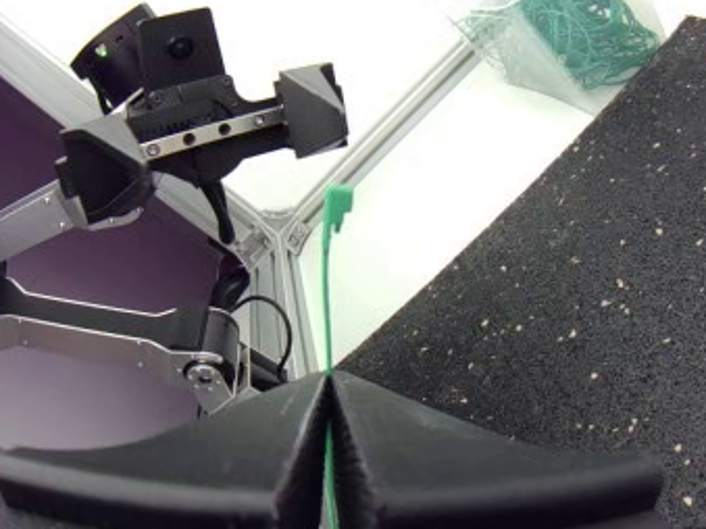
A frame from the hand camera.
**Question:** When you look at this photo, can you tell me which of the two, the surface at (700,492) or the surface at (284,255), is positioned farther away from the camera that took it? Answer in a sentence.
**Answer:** That would be the surface at (284,255).

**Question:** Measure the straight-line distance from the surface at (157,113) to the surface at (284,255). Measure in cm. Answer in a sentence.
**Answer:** I get 51.9 centimetres.

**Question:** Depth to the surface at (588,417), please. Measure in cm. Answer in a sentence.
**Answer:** The depth is 26.4 centimetres.

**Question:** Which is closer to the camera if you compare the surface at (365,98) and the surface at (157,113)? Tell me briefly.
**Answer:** Going with the surface at (157,113).

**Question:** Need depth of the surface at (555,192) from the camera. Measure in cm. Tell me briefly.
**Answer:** Estimated at 40.3 centimetres.

